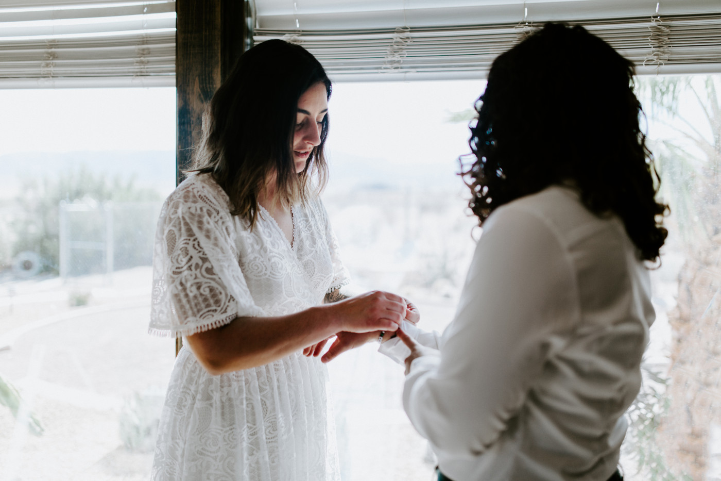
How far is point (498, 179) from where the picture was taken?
821mm

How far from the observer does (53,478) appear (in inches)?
78.5

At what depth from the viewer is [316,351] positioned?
123 cm

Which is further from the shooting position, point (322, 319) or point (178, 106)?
point (178, 106)

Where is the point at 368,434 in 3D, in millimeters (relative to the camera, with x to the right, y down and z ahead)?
(33, 757, 1729)

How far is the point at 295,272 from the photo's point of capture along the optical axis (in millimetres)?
1172

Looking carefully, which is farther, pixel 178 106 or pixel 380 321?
pixel 178 106

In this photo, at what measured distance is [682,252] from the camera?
1475mm

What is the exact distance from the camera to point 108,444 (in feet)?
6.41

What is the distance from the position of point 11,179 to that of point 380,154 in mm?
1650

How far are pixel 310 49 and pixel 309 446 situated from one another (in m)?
1.28

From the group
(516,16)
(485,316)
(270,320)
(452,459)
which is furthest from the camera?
(516,16)

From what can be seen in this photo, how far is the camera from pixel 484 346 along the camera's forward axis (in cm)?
68

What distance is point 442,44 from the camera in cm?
149

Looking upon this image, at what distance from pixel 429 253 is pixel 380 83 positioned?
0.64 metres

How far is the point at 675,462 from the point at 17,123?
114 inches

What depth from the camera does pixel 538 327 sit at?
0.67 metres

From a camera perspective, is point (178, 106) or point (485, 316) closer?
point (485, 316)

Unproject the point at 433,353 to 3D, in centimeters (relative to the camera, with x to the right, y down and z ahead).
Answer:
(16, 25, 99)

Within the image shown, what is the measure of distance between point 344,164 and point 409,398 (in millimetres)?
1041

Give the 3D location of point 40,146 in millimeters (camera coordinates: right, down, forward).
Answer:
(-1386, -406, 1920)

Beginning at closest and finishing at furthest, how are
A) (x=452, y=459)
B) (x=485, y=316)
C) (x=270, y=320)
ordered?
(x=485, y=316) → (x=452, y=459) → (x=270, y=320)

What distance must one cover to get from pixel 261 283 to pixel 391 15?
1.06 metres
